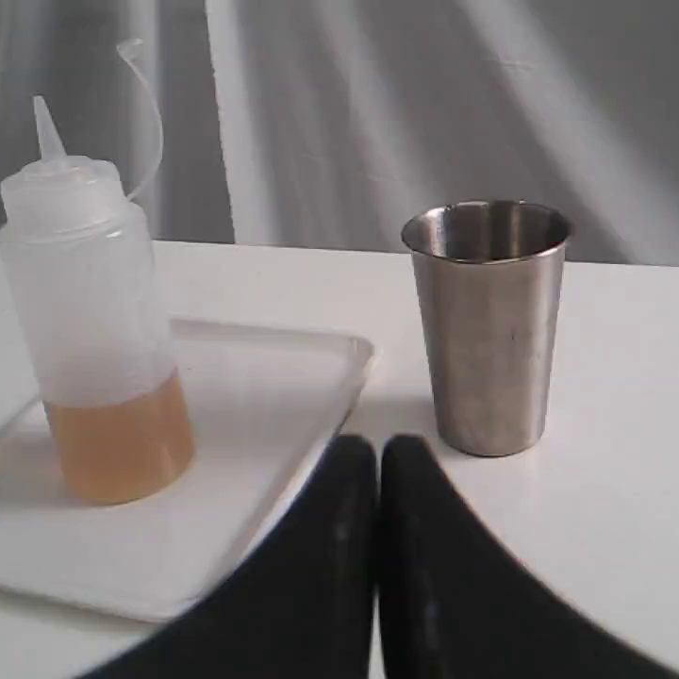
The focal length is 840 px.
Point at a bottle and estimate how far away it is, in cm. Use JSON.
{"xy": [73, 239], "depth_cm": 39.1}
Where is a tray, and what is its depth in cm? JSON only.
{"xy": [127, 559], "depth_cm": 40.8}
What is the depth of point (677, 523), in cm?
41.6
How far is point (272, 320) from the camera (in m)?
0.642
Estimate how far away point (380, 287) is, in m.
0.689
